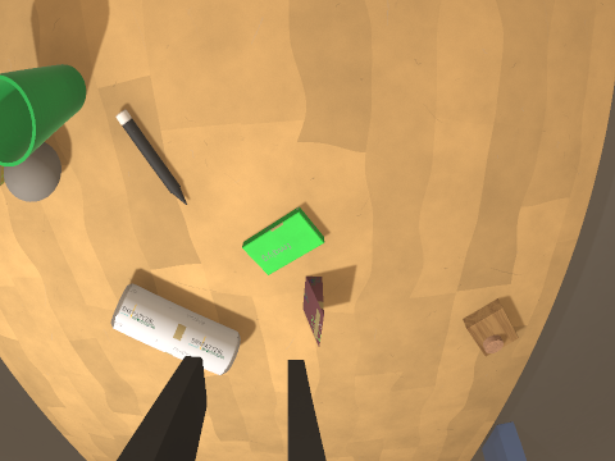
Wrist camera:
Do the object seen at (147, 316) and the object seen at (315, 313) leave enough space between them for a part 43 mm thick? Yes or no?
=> Yes
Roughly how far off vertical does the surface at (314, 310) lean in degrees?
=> 16°
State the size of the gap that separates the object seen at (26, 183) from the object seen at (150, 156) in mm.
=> 69 mm
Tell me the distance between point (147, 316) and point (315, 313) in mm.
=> 166 mm
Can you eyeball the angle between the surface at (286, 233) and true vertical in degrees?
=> 90°
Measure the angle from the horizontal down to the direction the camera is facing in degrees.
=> 58°
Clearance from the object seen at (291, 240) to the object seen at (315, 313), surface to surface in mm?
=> 28 mm
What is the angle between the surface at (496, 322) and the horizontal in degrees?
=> 1°
